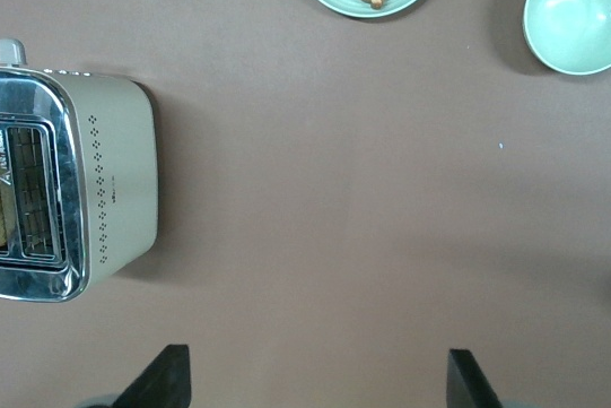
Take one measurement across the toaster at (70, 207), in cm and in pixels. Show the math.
Actual size ≈ 25.3 cm
Edges: (70, 71), (70, 298)
Size in pixels = 298 - 71 = 227 px
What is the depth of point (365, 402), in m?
0.68
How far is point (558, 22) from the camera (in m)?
0.53
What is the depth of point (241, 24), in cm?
56.6
